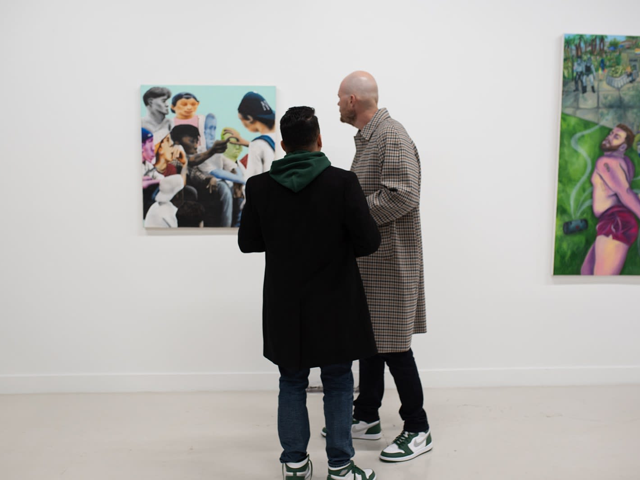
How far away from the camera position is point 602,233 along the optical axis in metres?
3.06

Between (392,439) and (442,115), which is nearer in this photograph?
(392,439)

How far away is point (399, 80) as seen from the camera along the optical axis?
2947mm

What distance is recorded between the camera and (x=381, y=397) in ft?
8.16

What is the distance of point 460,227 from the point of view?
305cm

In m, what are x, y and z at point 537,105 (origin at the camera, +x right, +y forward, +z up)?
(1.23, 3.00, 0.76)

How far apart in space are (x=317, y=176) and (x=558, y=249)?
191cm

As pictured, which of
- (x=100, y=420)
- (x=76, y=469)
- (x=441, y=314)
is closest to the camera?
(x=76, y=469)

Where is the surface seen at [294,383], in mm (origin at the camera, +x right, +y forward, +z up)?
(-94, 1901, -520)

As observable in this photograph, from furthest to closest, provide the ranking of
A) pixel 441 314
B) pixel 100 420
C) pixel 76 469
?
pixel 441 314, pixel 100 420, pixel 76 469

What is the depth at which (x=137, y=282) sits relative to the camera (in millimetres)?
3003

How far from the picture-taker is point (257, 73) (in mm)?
2912

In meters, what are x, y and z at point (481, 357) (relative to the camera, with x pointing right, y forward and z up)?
(0.94, 3.09, -0.69)

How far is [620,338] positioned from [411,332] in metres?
1.66

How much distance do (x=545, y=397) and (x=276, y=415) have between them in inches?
58.3

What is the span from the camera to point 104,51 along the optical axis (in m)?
2.88

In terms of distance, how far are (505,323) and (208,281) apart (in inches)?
68.8

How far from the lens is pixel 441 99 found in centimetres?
297

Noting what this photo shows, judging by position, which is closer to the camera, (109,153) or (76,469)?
(76,469)

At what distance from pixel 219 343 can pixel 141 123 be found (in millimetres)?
1317

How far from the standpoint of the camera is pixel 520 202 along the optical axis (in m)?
3.05

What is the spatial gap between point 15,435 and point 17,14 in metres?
2.20
